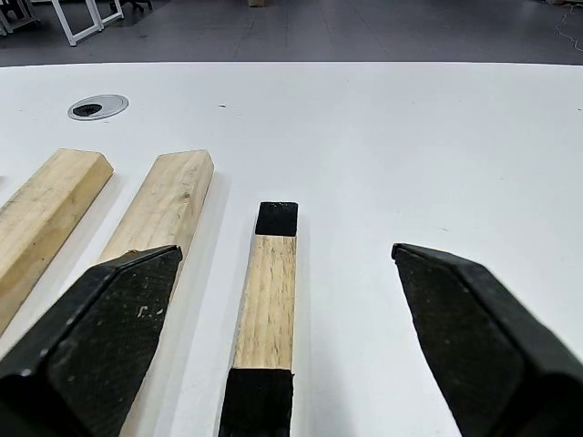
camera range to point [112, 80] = 0.338 m
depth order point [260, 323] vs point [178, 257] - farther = point [260, 323]
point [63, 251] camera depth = 0.167 m
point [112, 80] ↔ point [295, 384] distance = 0.400 m
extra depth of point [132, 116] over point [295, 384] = 0.160 m
